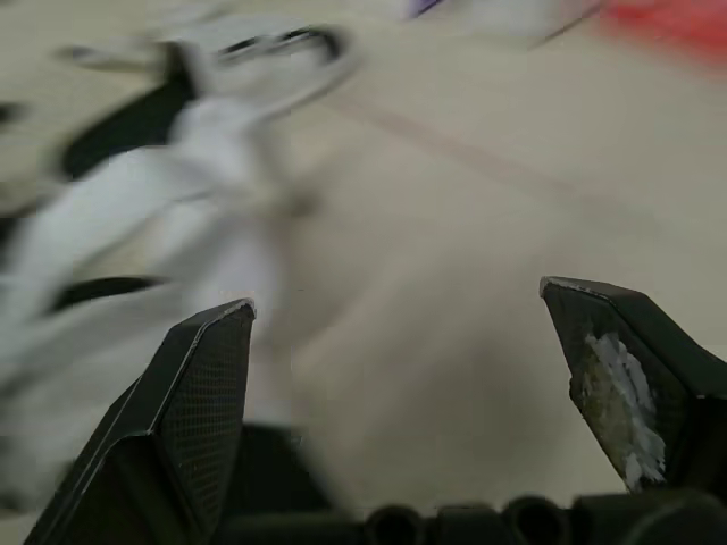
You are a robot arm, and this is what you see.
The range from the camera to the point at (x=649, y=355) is 65mm.
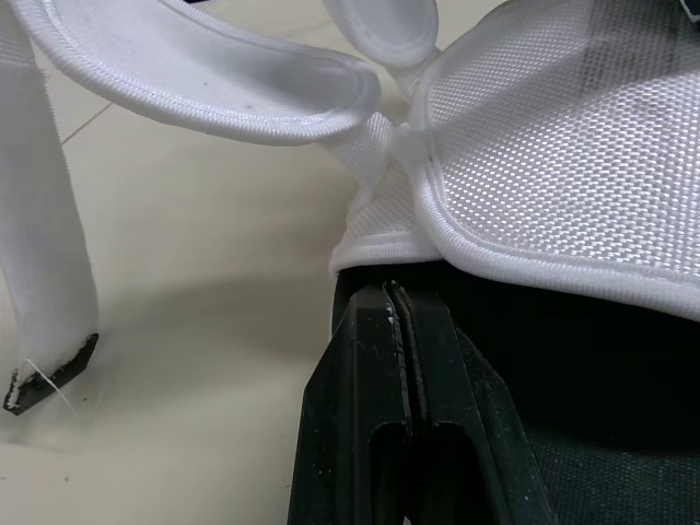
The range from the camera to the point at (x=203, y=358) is 124mm.
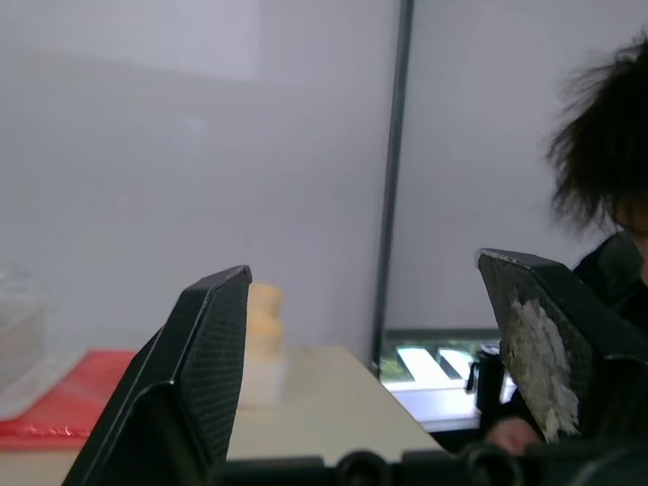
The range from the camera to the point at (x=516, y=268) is 80mm.
